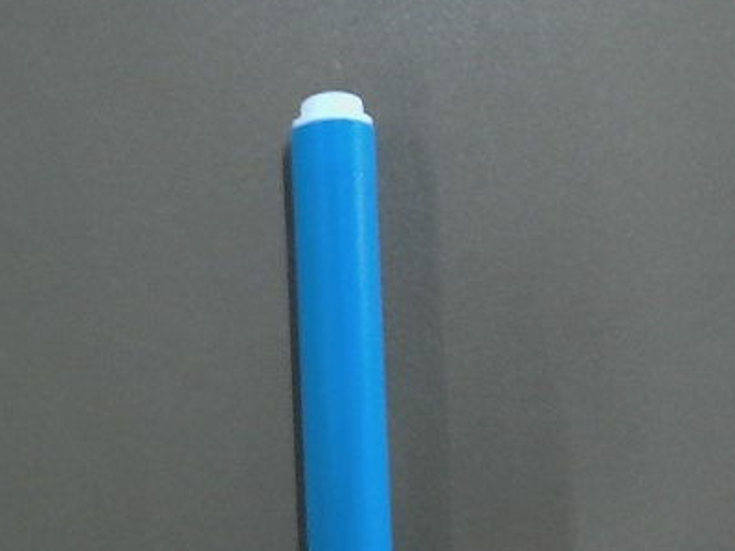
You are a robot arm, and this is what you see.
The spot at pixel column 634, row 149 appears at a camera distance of 174 mm.
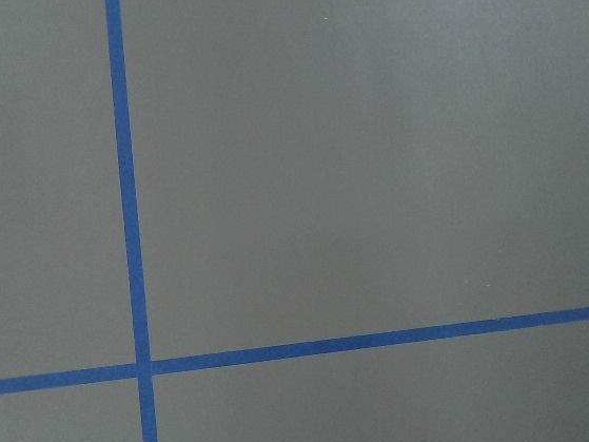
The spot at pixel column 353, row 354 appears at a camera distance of 368 mm.
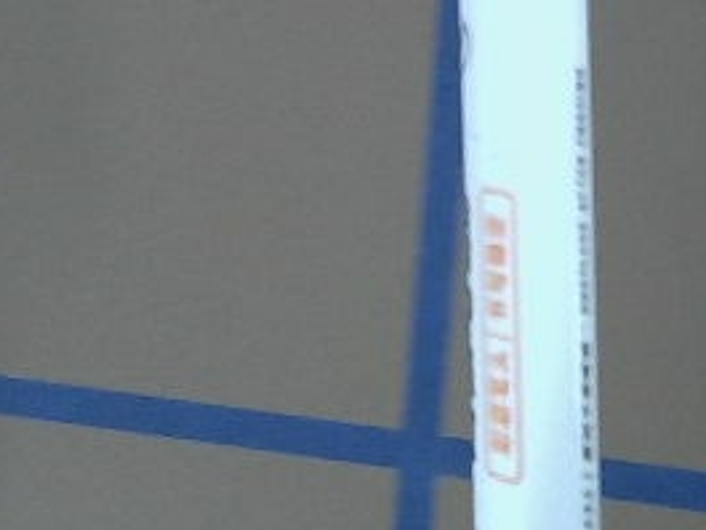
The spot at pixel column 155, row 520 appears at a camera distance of 317 mm.
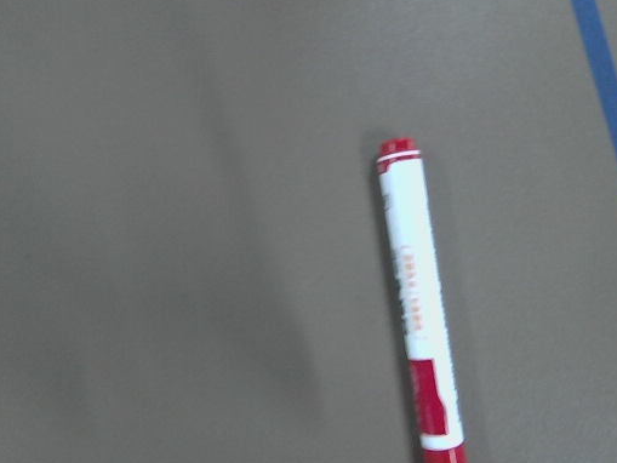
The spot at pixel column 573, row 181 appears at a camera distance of 199 mm.
